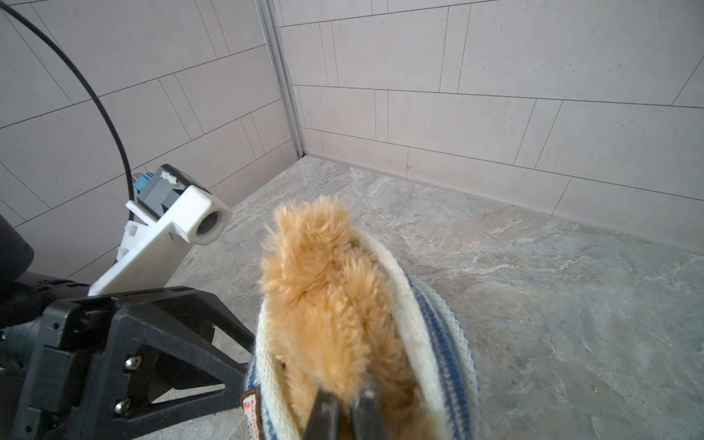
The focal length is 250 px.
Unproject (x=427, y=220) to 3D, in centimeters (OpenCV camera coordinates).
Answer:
(19.3, -3.4, 54.4)

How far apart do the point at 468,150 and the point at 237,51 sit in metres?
0.619

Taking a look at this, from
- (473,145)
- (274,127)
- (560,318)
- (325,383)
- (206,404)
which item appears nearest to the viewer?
(325,383)

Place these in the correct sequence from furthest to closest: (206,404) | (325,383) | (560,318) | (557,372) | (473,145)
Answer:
(473,145) → (560,318) → (557,372) → (206,404) → (325,383)

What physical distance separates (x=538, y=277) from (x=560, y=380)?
0.157m

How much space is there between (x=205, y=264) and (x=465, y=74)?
64.8cm

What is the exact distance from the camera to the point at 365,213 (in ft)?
1.939

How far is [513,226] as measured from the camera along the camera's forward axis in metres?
0.495

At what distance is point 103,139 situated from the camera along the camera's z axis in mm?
506

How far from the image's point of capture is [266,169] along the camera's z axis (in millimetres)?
819

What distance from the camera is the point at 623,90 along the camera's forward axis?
37.3 centimetres

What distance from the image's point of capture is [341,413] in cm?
7.1

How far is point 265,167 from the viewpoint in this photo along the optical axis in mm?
813

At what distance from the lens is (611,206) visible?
1.495ft

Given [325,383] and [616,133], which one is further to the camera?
[616,133]

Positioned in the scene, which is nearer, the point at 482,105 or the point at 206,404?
the point at 206,404

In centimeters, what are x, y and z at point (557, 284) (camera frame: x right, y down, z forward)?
(35.3, 7.1, 40.1)

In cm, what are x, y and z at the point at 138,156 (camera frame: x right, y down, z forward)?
(-45.1, -17.1, 55.6)

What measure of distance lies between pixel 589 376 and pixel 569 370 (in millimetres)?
20

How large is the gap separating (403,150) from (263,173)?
45.0 cm

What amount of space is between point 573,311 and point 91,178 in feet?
2.938

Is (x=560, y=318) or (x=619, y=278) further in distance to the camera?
(x=619, y=278)

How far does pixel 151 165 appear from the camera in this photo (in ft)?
1.905
